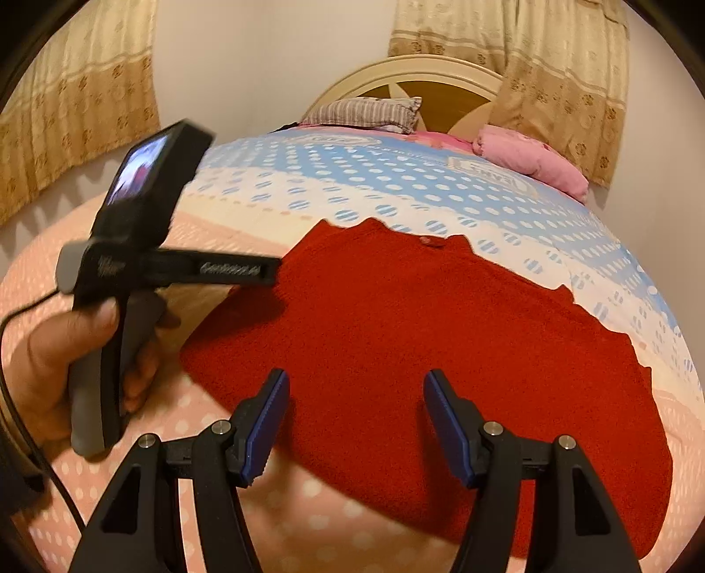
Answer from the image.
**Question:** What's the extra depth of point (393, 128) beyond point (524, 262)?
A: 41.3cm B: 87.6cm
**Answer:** B

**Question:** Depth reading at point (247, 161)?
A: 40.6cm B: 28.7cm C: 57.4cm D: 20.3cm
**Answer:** C

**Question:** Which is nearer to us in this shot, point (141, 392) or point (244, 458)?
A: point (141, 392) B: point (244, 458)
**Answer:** B

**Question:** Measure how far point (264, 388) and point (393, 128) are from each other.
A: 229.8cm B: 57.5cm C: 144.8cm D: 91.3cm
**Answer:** C

